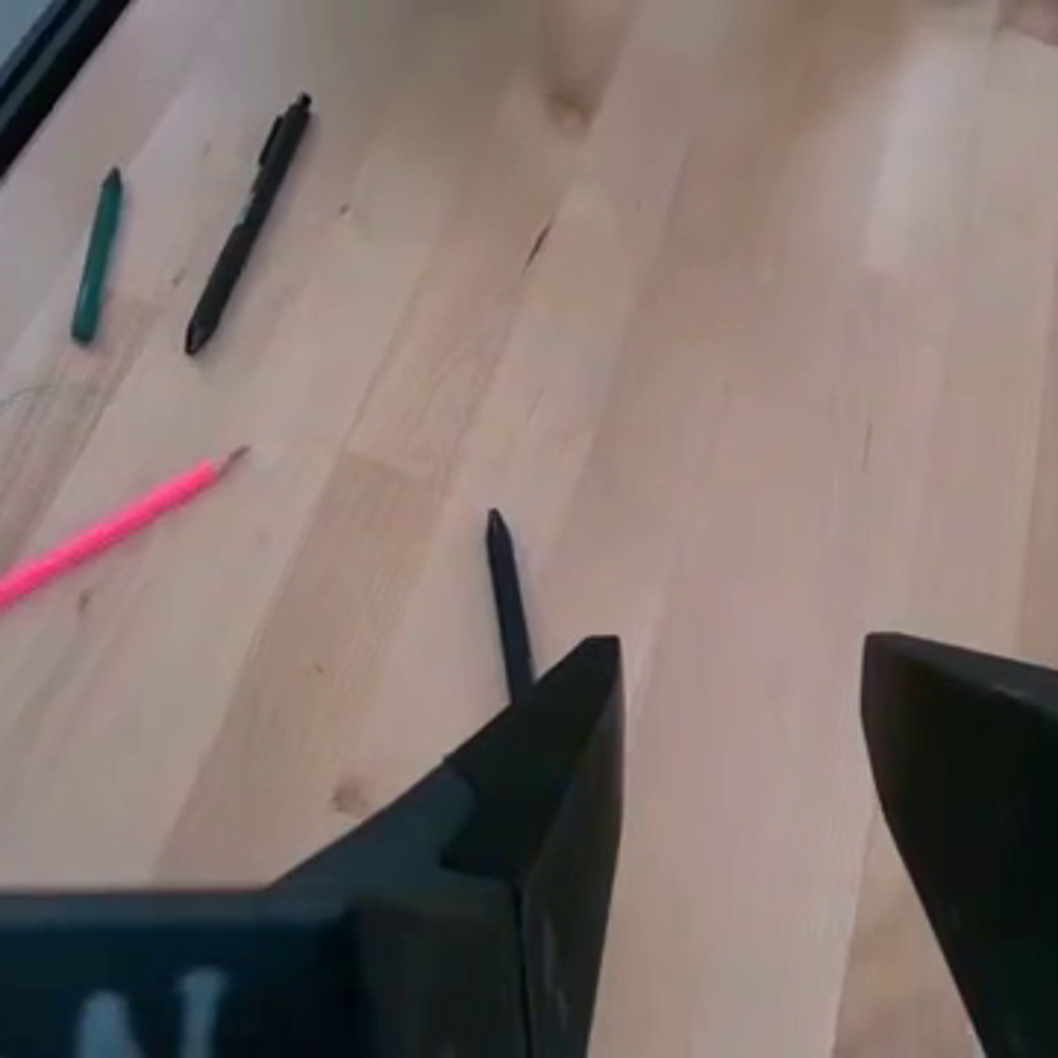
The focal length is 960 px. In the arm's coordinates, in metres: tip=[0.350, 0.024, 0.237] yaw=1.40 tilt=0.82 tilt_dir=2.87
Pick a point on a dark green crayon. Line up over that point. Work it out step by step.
Dark green crayon: at (89, 304)
Where the gripper would land: (623, 894)
Error right in the image ≈ -0.227 m
Error up in the image ≈ 0.224 m
Image right, in the arm's axes = (cos(yaw), sin(yaw)) = (cos(1.40), sin(1.40)) = (0.170, 0.985)
Image up, in the arm's axes = (-sin(yaw), cos(yaw)) = (-0.985, 0.170)
Move = error right × image right + error up × image up = -0.227 × (0.170, 0.985) + 0.224 × (-0.985, 0.170) = (-0.259, -0.186) m
Target = tip + move = (0.350, 0.024) + (-0.259, -0.186) = (0.091, -0.162) m
Length of the move = √((-0.259)² + (-0.186)²) = 0.319 m
Lined up before the move (within 0.02 m)? 0.319 ≥ 0.02, so no
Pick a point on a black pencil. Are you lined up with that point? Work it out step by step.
Black pencil: at (512, 627)
Where the gripper would land: (623, 894)
Error right in the image ≈ -0.044 m
Error up in the image ≈ 0.093 m
Image right, in the arm's axes = (cos(yaw), sin(yaw)) = (cos(1.40), sin(1.40)) = (0.170, 0.985)
Image up, in the arm's axes = (-sin(yaw), cos(yaw)) = (-0.985, 0.170)
Move = error right × image right + error up × image up = -0.044 × (0.170, 0.985) + 0.093 × (-0.985, 0.170) = (-0.099, -0.028) m
Target = tip + move = (0.350, 0.024) + (-0.099, -0.028) = (0.251, -0.004) m
Length of the move = √((-0.099)² + (-0.028)²) = 0.103 m
Lined up (within 0.02 m)? 0.103 ≥ 0.02, so no
